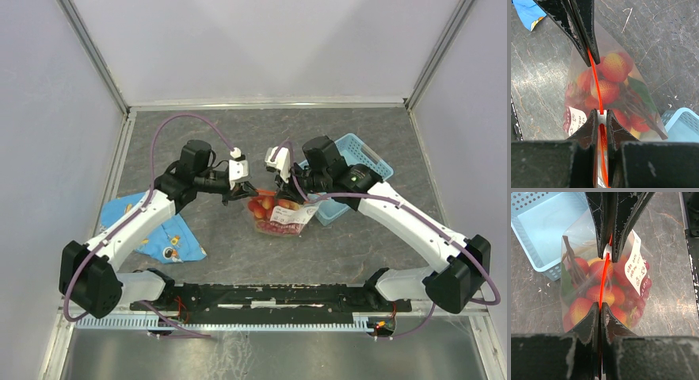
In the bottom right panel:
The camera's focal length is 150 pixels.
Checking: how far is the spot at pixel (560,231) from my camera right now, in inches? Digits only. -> 17.1
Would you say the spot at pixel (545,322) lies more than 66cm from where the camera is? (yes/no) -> no
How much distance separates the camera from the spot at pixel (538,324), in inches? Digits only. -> 13.7
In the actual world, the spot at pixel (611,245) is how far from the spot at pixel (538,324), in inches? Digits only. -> 11.4
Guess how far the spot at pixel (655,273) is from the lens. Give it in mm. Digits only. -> 372
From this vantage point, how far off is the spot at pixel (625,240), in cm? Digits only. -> 13.6
